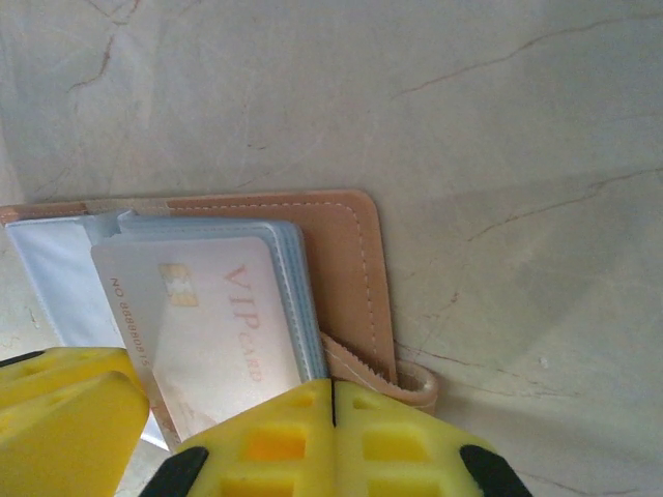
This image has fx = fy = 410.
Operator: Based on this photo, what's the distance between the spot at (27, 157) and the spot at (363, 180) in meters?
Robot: About 0.133 m.
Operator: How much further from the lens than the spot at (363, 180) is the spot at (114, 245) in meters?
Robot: About 0.024 m.
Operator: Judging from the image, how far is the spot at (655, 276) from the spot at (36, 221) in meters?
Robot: About 0.170 m.
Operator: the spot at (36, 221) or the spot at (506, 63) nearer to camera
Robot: The spot at (506, 63).
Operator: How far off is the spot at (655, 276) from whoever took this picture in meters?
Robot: About 0.063 m.
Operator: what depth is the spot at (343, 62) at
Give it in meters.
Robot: About 0.074 m.
